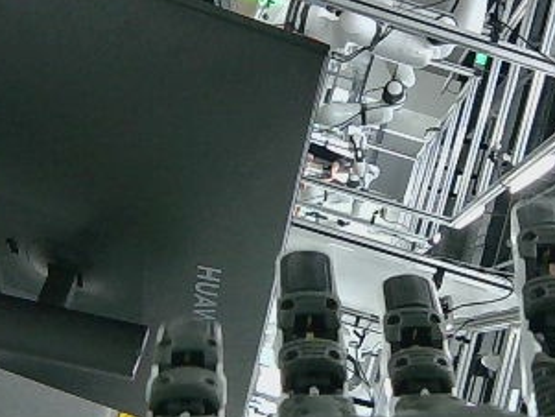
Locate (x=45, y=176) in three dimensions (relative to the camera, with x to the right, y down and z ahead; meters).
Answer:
(-0.163, -0.023, 0.622)

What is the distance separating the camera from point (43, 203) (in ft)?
2.120

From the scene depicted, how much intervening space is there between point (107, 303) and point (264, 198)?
205 mm

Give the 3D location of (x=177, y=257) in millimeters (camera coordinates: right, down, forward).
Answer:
(-73, 36, 644)

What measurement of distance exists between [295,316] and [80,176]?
41.5cm

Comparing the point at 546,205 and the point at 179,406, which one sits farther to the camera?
the point at 546,205

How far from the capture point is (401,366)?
22.1cm

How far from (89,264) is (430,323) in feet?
1.586

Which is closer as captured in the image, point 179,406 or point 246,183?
point 179,406

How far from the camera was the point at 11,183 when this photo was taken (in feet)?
2.105

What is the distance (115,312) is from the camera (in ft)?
2.349

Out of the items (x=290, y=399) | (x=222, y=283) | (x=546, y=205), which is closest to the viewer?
(x=290, y=399)

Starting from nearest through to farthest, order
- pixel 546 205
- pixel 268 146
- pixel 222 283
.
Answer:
pixel 546 205 → pixel 268 146 → pixel 222 283

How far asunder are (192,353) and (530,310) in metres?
0.084

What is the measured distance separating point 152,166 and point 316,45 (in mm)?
158

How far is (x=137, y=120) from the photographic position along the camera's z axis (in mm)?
556

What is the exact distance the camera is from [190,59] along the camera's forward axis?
51.0 cm

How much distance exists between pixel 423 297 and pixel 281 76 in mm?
276

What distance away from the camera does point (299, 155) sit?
0.542 m

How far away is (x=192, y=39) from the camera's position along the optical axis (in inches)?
19.73

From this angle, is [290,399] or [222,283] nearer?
[290,399]

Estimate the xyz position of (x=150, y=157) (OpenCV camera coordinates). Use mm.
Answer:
(-83, -34, 576)

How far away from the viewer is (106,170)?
1.966ft
